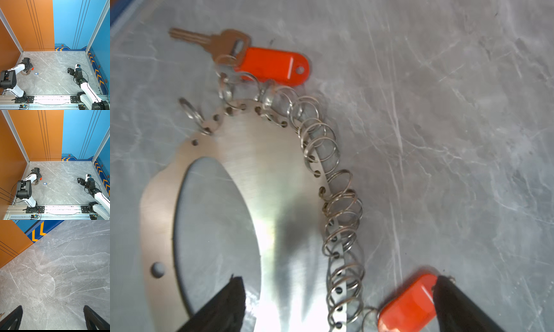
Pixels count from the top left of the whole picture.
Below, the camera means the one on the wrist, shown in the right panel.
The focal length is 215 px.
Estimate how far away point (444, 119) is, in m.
0.143
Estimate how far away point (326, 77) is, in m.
0.143
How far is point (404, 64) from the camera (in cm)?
14.5
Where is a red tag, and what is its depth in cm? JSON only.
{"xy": [406, 311], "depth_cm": 13.0}
